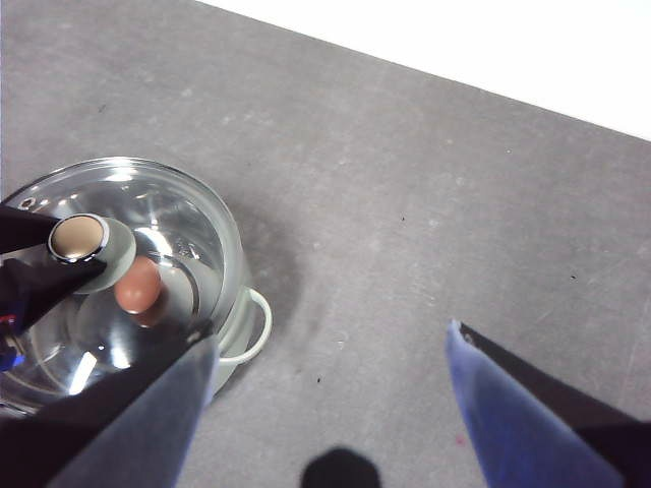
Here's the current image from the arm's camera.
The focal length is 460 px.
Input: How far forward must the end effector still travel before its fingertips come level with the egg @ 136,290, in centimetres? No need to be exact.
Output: The egg @ 136,290 is 23 centimetres ahead.
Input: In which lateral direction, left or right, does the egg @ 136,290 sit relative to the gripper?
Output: Left.
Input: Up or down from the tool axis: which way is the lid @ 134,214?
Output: Shift down.
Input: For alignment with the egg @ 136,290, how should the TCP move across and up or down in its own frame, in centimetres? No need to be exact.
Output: Shift 16 centimetres left and 11 centimetres down.
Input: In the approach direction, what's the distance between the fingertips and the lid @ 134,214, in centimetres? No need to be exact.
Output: Roughly 32 centimetres ahead of the tips.
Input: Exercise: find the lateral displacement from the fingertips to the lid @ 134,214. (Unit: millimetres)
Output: Approximately 195 millimetres left.
